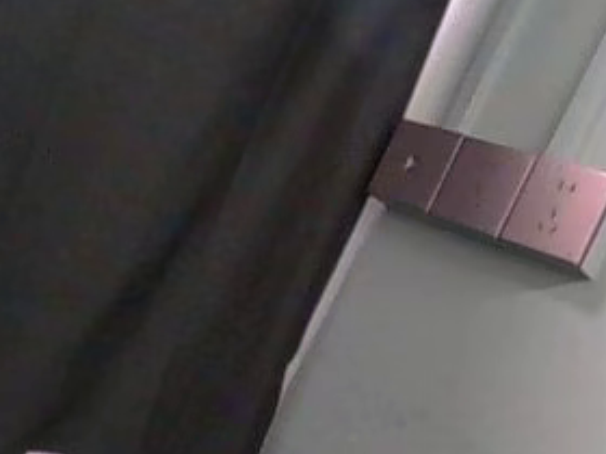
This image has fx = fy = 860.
<question>Who's closer to the camera, pixel [265, 210] or pixel [1, 27]?</question>
<answer>Pixel [1, 27]</answer>
<question>How far away from the viewer does pixel [578, 89] sit in mm?</question>
<answer>802 mm</answer>
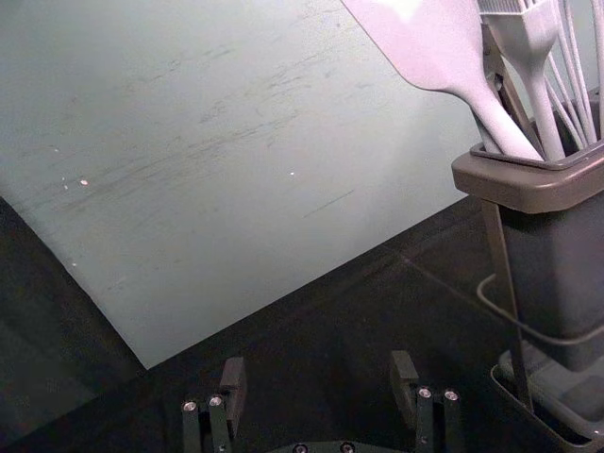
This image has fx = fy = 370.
<question>Who's closer to the camera, pixel [575, 376] or pixel [35, 80]?</question>
<answer>Pixel [575, 376]</answer>
<question>How far away from the viewer does pixel [104, 330] sit in mm?</question>
<answer>623 mm</answer>
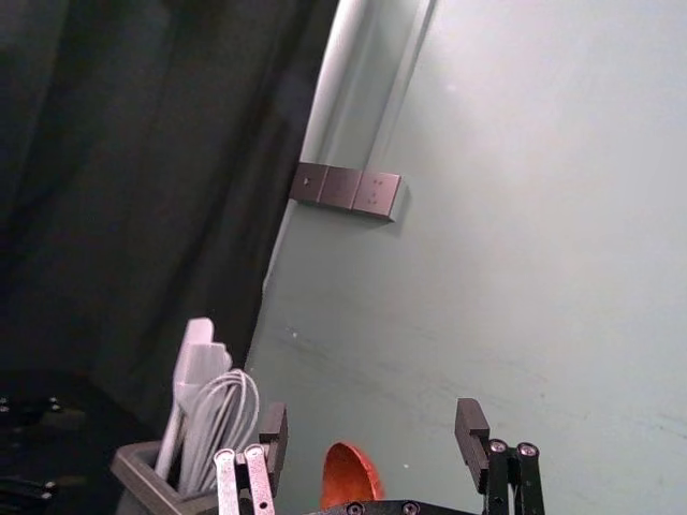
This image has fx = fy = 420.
<question>Who's closer to the camera, pixel [556, 204] or pixel [158, 328]?</question>
<answer>Pixel [556, 204]</answer>
<question>How far away from the viewer does pixel [599, 54] sit in mm?</question>
<answer>704 mm</answer>
